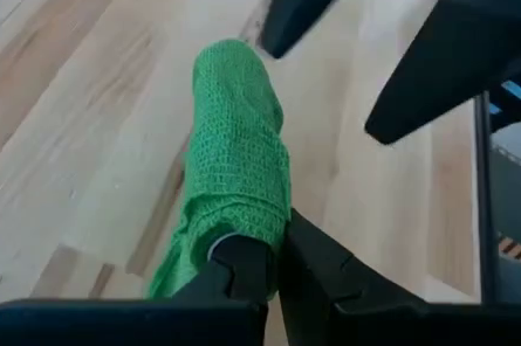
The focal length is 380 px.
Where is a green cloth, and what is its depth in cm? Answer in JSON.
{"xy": [235, 198], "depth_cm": 9.9}
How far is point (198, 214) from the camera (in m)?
0.101
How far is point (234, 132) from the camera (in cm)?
11.0
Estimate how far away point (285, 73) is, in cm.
28.4
